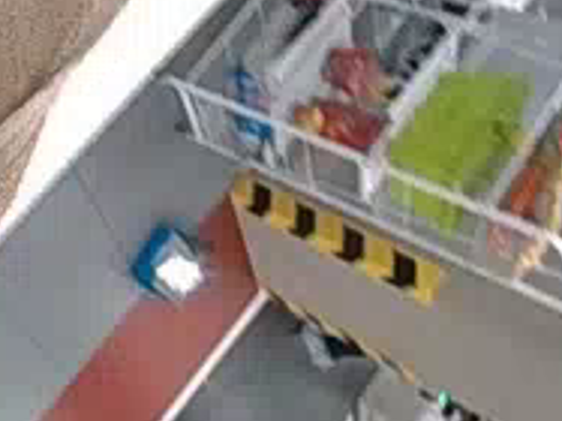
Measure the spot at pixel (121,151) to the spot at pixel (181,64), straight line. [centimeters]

~30.8 centimeters

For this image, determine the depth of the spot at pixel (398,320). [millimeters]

~2503 millimeters

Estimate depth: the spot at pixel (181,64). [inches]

~74.4 inches

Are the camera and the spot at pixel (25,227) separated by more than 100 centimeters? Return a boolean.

true

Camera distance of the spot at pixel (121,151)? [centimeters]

~181.5 centimeters

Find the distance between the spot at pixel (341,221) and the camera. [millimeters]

~2316 millimeters

